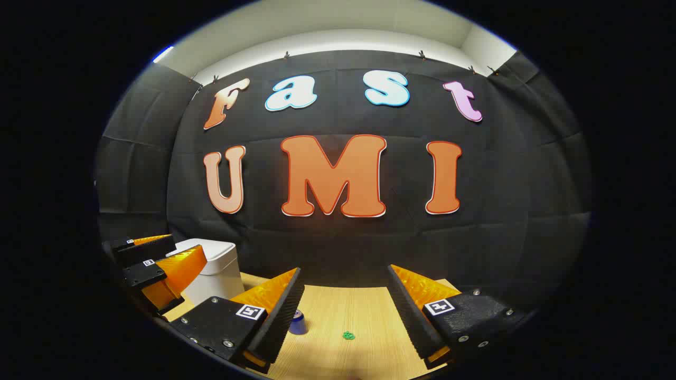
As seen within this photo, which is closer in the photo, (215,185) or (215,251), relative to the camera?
(215,251)

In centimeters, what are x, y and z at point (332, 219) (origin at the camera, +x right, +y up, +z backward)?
(-2.1, -10.9, -64.7)

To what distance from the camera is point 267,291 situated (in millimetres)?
94

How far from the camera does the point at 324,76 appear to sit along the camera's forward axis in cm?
61.1

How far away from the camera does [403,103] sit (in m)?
0.611

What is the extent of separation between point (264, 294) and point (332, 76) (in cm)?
87.2

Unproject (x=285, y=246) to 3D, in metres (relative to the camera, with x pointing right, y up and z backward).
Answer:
(-0.221, -0.251, -0.660)

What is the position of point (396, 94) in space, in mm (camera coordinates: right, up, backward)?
(261, 514, -612)

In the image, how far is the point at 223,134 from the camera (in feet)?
2.042

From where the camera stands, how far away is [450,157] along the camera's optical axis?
24.19 inches

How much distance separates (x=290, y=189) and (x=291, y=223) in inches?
6.14

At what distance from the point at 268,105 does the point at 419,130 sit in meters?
0.673

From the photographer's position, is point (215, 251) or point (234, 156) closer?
point (215, 251)

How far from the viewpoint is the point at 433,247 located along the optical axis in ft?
2.122

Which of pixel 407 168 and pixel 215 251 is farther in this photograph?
pixel 407 168

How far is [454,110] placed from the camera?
1.960 feet

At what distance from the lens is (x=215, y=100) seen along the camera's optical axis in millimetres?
615

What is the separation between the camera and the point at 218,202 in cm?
64.0

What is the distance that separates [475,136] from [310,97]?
0.824 meters

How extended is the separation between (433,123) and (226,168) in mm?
952

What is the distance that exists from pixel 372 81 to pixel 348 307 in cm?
113.4
